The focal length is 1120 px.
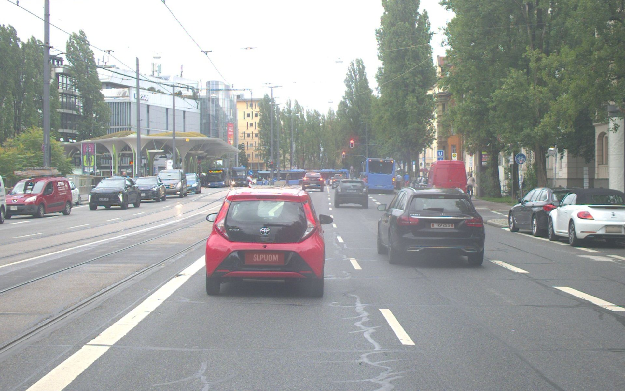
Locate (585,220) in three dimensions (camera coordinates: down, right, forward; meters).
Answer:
(0.73, 6.91, 28.03)

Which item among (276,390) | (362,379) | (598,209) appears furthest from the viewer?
(598,209)

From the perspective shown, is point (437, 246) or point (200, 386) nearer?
point (200, 386)

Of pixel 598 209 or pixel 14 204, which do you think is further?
pixel 14 204

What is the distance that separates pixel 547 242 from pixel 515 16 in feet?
117

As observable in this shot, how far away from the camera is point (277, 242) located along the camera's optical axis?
47.1 feet

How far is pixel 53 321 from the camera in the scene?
1215 centimetres

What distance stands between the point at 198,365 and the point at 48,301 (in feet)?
17.1

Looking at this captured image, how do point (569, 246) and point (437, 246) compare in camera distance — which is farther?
point (569, 246)

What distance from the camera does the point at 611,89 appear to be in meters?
37.9

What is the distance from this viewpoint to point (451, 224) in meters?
19.8

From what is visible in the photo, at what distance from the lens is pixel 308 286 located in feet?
48.4

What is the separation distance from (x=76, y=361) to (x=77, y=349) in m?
0.60

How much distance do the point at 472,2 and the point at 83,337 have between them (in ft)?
175

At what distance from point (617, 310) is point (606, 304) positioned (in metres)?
0.69

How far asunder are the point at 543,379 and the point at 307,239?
583cm

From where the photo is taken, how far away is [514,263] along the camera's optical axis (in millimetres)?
22235

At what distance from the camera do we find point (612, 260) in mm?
23320

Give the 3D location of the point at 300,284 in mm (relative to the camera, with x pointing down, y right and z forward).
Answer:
(1196, -132, 14487)

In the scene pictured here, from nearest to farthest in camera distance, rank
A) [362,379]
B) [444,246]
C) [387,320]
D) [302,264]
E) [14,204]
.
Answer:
[362,379]
[387,320]
[302,264]
[444,246]
[14,204]

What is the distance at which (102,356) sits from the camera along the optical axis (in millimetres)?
9784

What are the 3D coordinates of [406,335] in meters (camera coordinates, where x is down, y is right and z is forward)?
(1.47, 0.98, 11.43)

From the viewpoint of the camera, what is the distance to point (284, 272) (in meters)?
14.3
